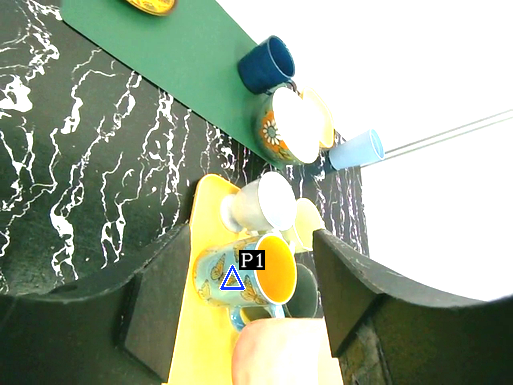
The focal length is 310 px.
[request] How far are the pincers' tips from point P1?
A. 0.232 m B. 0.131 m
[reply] A.
